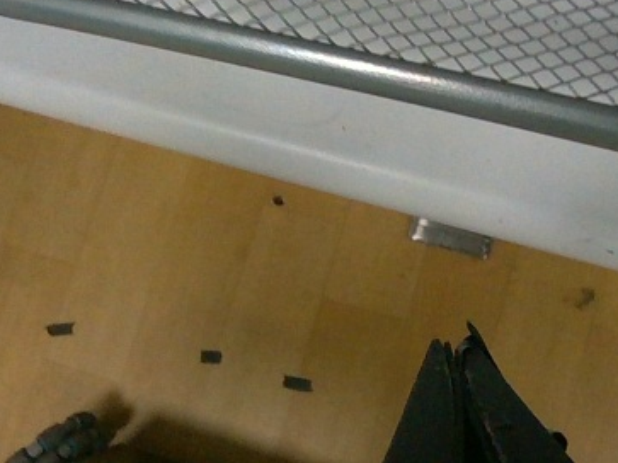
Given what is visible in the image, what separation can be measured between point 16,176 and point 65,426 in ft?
1.38

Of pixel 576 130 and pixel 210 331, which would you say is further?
pixel 210 331

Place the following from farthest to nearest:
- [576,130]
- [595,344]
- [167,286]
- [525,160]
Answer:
[167,286], [595,344], [525,160], [576,130]

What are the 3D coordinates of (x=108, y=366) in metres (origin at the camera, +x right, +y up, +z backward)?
(-0.305, -0.206, -1.079)

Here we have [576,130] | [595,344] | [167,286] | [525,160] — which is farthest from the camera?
[167,286]

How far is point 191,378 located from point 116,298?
0.573 feet

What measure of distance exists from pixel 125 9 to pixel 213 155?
3.87 inches

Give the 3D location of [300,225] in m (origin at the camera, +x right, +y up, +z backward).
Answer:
(-0.011, 0.010, -1.037)

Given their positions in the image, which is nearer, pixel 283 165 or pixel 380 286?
pixel 283 165

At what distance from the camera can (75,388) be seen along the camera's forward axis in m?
1.09

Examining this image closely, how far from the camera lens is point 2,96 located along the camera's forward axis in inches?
9.70

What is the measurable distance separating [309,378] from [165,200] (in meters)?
0.36

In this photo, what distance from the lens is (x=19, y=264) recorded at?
1135mm

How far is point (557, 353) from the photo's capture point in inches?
36.83

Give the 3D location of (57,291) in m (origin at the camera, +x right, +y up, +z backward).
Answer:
(-0.396, -0.094, -1.115)

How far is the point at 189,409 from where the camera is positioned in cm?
104.2

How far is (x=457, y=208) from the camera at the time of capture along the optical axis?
20.3cm

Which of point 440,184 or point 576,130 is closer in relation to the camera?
point 576,130

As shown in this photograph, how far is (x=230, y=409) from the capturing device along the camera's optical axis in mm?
1029

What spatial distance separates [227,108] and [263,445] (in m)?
0.87

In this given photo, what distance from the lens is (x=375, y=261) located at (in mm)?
1006

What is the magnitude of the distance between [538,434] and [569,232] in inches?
5.13

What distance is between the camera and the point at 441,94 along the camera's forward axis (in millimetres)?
116
